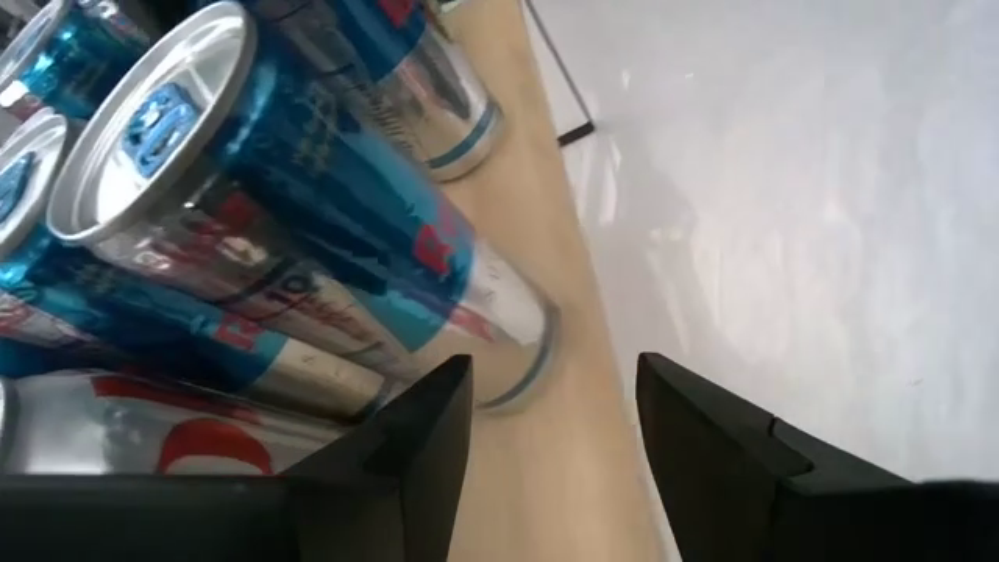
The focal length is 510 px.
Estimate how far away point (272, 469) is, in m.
0.128
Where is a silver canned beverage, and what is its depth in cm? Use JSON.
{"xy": [234, 192], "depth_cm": 8.6}
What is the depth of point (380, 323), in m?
0.124
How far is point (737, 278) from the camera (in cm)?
31.2
